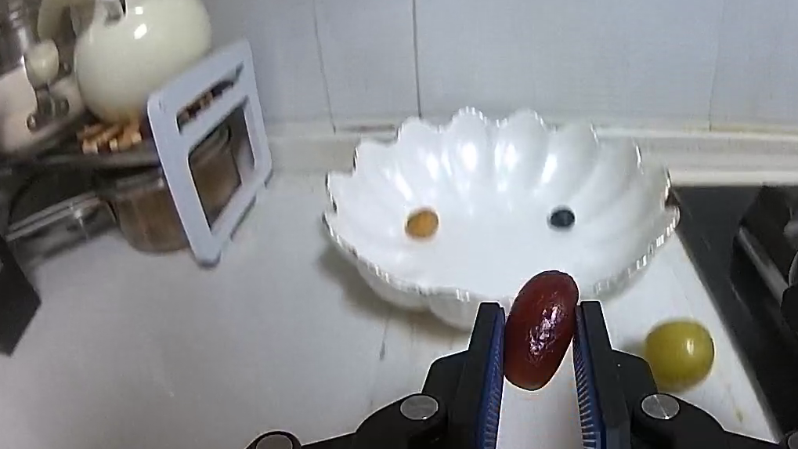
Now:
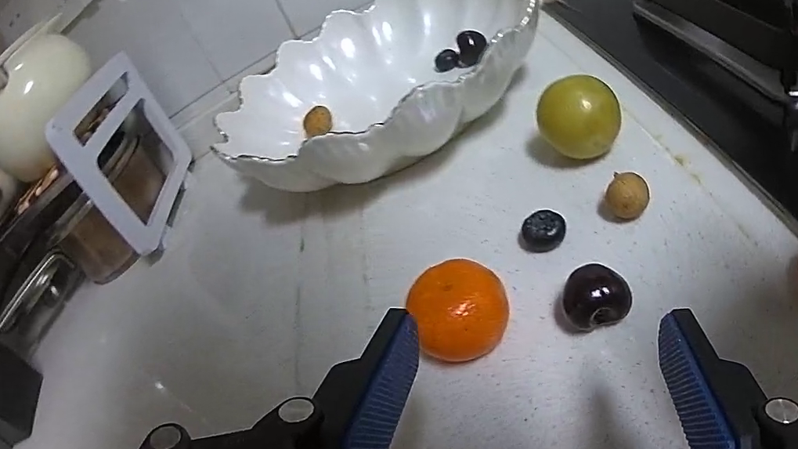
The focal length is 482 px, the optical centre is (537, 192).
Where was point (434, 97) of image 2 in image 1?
hidden
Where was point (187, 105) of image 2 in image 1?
[286, 118]
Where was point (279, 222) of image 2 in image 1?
[358, 309]
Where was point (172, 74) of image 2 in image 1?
[283, 83]
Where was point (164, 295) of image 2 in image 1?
[210, 313]
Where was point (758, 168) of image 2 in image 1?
hidden
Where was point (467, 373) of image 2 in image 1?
out of view
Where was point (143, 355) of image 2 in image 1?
[174, 367]
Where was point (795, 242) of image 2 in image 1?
out of view
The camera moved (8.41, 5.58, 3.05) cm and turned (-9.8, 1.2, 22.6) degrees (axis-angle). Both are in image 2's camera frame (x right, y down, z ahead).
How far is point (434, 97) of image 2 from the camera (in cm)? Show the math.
In image 1: hidden, so can't triangulate
Depth by eye ≈ 25.8 cm
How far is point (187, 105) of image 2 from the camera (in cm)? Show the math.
In image 1: (286, 118)
Lens distortion: too large to triangulate
Depth by eye ≈ 45.5 cm
